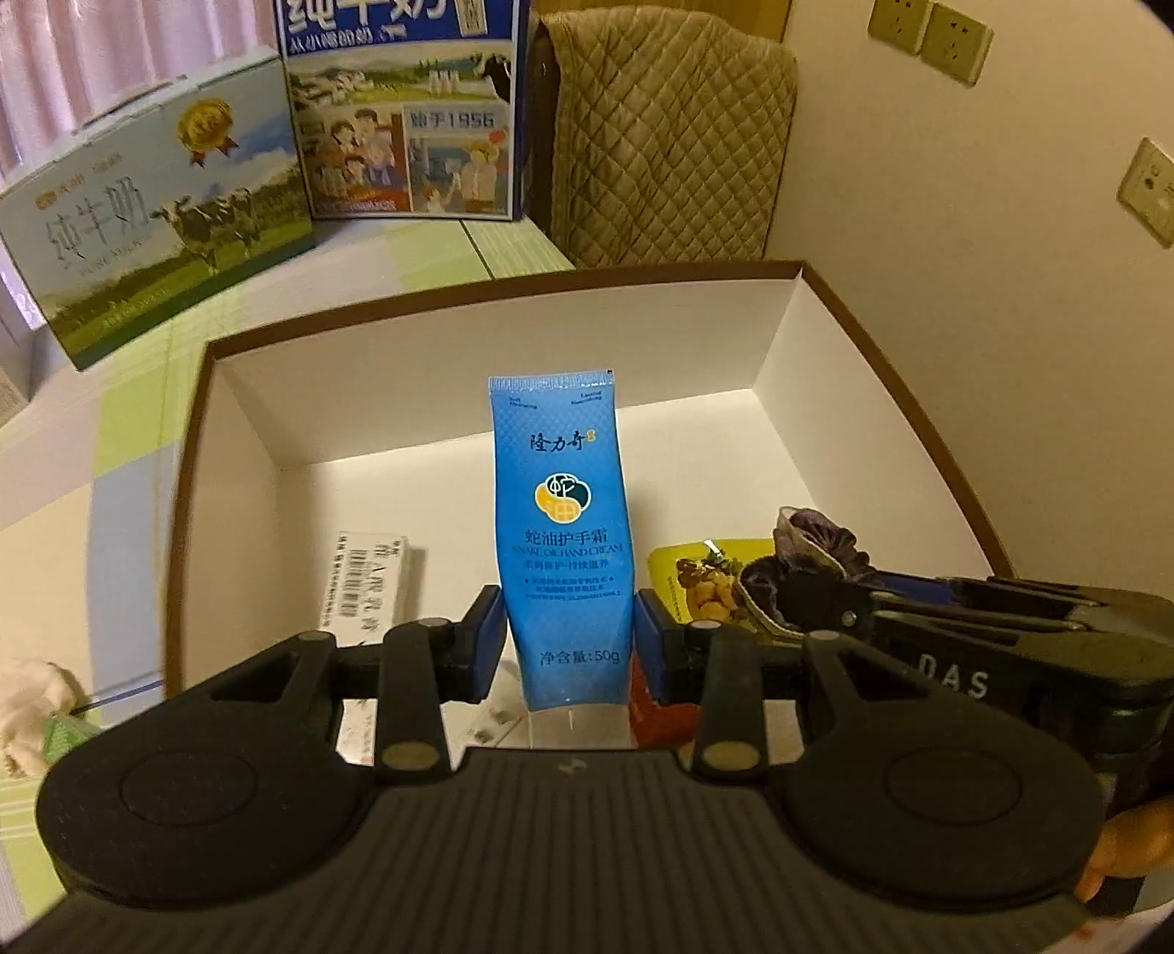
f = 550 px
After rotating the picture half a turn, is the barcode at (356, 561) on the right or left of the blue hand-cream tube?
right
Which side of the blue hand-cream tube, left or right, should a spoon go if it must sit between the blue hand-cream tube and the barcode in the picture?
left
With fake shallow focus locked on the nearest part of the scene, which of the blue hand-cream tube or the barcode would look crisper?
the blue hand-cream tube
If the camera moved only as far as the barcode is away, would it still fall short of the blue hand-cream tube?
no
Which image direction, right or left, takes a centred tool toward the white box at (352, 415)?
left
